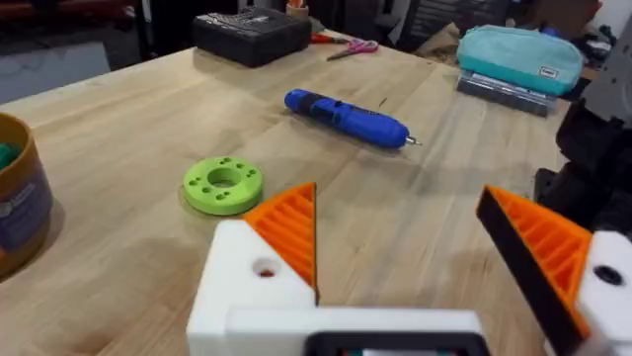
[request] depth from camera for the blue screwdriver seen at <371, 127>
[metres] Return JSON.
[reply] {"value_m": 0.525}
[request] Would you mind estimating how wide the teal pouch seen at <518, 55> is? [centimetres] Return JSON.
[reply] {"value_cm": 10.9}
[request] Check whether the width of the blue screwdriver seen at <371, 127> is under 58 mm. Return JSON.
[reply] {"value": true}
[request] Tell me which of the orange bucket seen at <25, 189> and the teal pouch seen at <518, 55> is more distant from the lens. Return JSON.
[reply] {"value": "teal pouch"}
